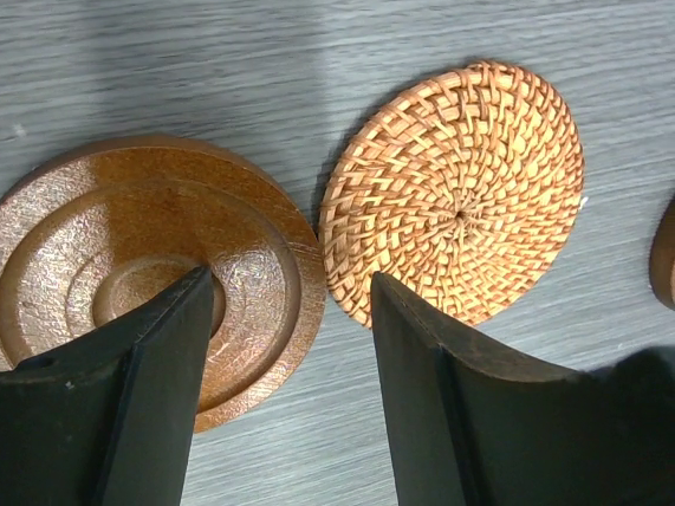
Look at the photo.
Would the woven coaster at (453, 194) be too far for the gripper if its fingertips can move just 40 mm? yes
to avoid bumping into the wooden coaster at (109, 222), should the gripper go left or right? right
